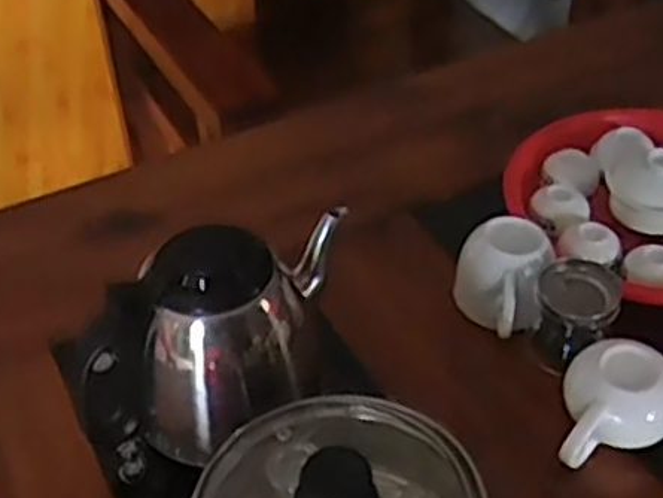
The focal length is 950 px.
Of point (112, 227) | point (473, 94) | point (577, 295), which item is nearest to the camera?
point (577, 295)

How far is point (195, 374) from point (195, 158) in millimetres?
323

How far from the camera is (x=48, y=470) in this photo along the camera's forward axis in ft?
2.159

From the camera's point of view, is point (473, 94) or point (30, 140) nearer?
point (473, 94)

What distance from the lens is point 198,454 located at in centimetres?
64.4

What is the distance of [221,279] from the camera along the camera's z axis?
23.28 inches

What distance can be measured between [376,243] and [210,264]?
0.822ft

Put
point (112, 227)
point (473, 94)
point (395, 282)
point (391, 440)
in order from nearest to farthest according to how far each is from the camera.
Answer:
point (391, 440), point (395, 282), point (112, 227), point (473, 94)

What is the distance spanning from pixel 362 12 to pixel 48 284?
1.017m

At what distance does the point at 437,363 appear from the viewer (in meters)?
0.704

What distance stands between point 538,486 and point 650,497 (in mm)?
73

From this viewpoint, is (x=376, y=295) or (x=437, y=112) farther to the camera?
(x=437, y=112)

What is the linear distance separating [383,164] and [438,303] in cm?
19.2

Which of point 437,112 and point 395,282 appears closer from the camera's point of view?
point 395,282

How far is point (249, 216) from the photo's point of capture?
89.5cm

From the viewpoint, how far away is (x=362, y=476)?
506 millimetres

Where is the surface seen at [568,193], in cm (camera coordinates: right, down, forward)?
(20.5, -4.8, 81.6)

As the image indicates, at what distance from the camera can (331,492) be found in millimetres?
499

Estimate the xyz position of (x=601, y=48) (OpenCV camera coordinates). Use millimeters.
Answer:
(288, -214, 1010)

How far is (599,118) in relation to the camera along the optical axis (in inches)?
35.17

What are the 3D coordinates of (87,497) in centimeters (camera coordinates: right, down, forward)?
(-16.3, 16.5, 64.3)

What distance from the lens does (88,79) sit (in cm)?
167.7

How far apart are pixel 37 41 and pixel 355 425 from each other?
125.5cm
